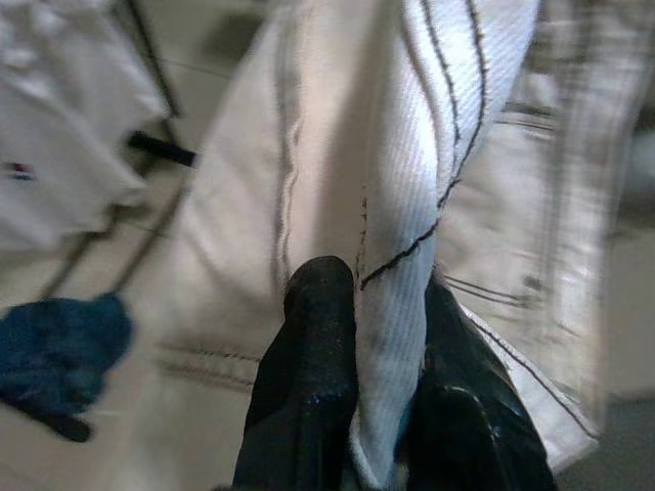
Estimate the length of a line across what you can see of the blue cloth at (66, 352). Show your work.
True size ≈ 23.4 cm
Opposite edges: (66, 299), (66, 413)
Size in the image = 413 - 299 = 114 px
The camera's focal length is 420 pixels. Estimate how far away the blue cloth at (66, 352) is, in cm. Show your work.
Depth = focal length · true size / size in the image = 420 · 23.4 / 114 = 86.2 cm
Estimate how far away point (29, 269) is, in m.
0.935
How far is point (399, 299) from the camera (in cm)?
5.8
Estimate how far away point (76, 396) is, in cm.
83.7
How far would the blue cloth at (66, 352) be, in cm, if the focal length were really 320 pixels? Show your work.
Depth = focal length · true size / size in the image = 320 · 23.4 / 114 = 65.7 cm
